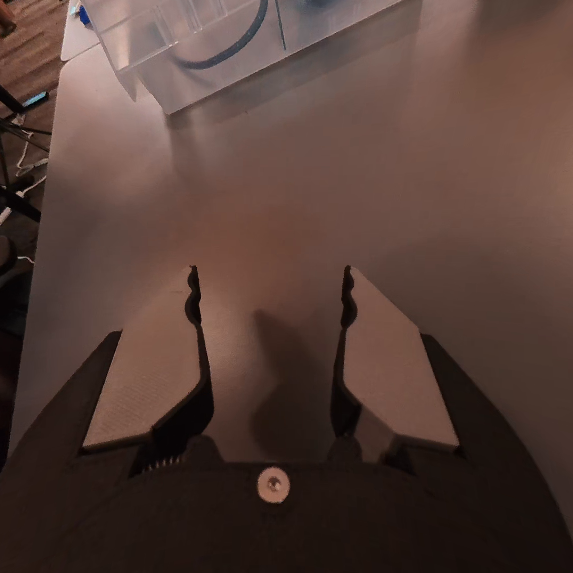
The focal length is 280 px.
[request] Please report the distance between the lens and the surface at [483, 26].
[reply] 232 millimetres
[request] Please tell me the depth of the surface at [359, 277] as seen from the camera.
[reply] 123 millimetres
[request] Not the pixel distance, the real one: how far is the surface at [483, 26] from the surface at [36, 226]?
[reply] 2093 millimetres
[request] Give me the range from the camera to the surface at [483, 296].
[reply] 151 millimetres
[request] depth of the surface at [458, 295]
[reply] 154 millimetres
